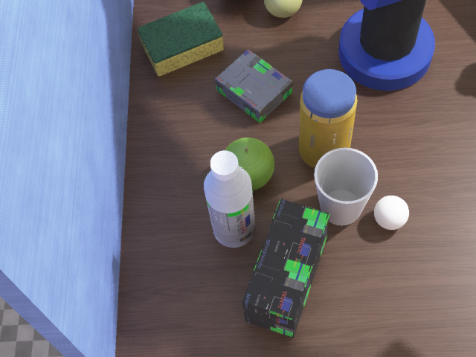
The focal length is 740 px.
Input: Farther one, the jar located at 326,114 or the sponge located at 181,39?
Output: the sponge
Input: The bottle located at 230,201 is how far from the camera? Give it in millimetres. A rough figure will do.
Output: ~822 mm
Input: Can you measure the sponge located at 181,39 to the bottle located at 230,201? Give it in millimetres. A rough figure will do.
Output: ~324 mm
Input: what is distance between the box located at 285,268 and the jar located at 326,114
Give it in millimetres. A rough figure will do.
Output: ~183 mm
Input: Under 590 mm from the camera, the point at 185,8? (Y/N)
Output: N
Input: 340 mm: is the box located at 285,268 farther than that from the camera? (Y/N)
Output: Y
Input: How far apart are the point at 430,353 and the point at 16,96 in real space, point to point? Give it in millimetres. A rough figure will do.
Output: ~557 mm
